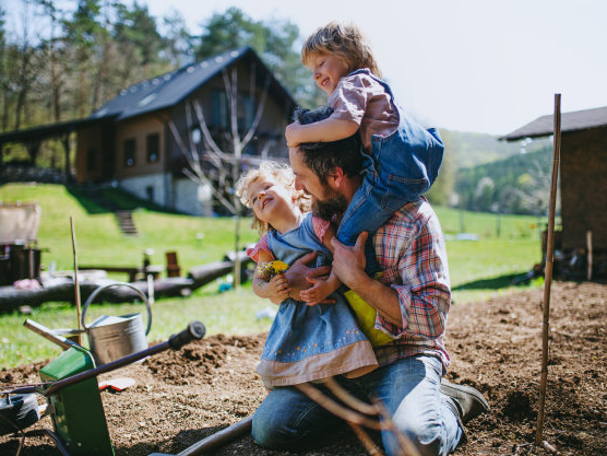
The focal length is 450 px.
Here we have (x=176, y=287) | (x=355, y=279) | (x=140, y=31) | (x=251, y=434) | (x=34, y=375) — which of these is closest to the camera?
(x=355, y=279)

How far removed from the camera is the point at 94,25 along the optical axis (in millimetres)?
29678

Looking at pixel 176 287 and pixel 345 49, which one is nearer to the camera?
pixel 345 49

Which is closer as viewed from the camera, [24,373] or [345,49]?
[345,49]

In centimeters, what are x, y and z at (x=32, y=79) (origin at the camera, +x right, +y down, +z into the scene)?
(-1799, -984, 2974)

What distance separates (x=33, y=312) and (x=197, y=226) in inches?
431

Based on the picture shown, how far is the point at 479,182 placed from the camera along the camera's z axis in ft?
174

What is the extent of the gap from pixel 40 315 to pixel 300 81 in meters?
34.0

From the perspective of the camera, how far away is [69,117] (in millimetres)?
34906

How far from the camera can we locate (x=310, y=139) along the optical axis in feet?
6.63

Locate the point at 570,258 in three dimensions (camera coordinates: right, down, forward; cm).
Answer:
(527, 60, 898)

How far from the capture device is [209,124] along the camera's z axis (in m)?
22.4

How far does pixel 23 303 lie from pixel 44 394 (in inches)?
234

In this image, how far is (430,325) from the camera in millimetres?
1930

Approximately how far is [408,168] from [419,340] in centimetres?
81

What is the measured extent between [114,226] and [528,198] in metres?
27.6

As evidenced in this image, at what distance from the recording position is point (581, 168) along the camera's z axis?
9.00 metres

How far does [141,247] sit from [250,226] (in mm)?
13361

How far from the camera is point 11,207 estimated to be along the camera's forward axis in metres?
9.91

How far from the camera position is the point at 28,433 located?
2183 millimetres

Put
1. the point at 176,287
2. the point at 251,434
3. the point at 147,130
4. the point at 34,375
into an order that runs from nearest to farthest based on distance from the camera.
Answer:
the point at 251,434
the point at 34,375
the point at 176,287
the point at 147,130

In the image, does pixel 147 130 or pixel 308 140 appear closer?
pixel 308 140

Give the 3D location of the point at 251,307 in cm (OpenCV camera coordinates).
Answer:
(-82, 126, 716)
